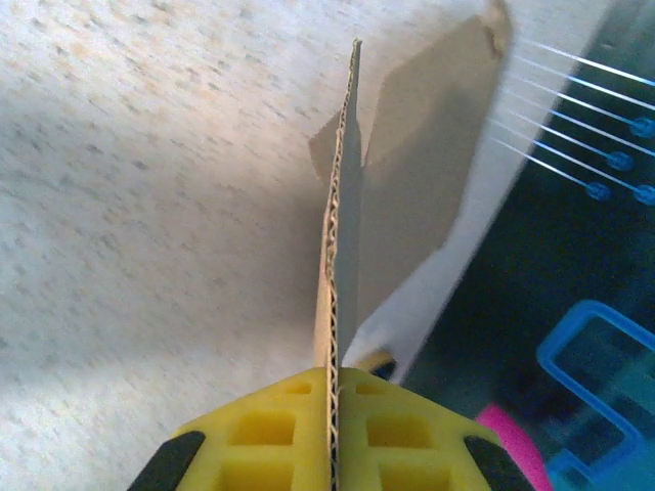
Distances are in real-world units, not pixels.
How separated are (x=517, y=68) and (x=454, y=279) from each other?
1.065ft

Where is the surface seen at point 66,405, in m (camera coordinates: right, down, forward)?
(-0.143, 0.088, 0.215)

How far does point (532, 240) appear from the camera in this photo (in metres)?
0.50

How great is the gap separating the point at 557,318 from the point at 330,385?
52.9 cm

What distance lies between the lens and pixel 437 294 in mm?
570

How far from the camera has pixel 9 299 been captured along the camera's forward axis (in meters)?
0.16

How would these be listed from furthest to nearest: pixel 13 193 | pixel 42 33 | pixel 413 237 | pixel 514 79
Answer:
1. pixel 413 237
2. pixel 514 79
3. pixel 13 193
4. pixel 42 33

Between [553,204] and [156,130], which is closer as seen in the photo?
[156,130]

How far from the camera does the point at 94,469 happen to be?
0.877 feet

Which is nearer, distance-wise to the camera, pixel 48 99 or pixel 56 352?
pixel 48 99

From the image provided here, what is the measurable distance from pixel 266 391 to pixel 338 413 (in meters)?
0.02

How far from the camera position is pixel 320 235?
28.3 cm

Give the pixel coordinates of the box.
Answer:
(344, 205)

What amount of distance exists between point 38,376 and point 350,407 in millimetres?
192

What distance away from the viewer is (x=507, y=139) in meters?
0.40

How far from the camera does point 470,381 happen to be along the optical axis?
0.64 meters

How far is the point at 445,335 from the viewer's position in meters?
0.65

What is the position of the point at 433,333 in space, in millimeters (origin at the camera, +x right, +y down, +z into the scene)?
(179, 150, 672)
